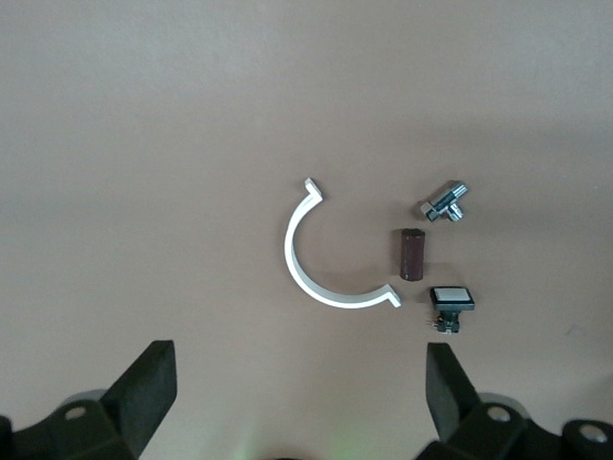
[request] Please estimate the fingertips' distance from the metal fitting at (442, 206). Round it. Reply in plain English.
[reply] About 38 centimeters from the metal fitting at (442, 206).
